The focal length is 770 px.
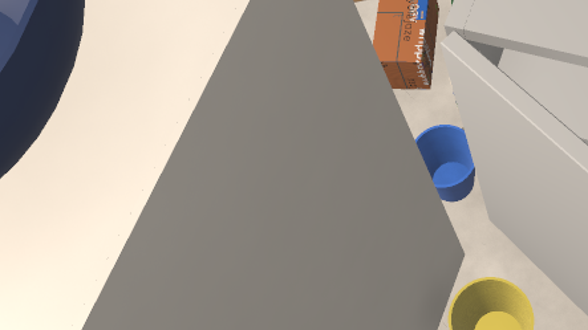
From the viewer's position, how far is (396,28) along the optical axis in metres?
0.956

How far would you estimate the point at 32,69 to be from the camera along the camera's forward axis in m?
0.255

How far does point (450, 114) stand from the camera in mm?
979

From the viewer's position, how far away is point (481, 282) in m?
0.788

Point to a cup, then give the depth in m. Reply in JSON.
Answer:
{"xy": [491, 320], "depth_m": 0.870}

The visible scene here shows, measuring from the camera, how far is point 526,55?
65.5 cm

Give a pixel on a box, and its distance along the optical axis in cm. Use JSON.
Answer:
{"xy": [406, 31], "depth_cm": 95.0}

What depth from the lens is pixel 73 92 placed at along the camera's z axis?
332 millimetres

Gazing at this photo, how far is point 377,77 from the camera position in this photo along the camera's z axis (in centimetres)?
47.8

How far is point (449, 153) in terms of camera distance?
93.2 cm
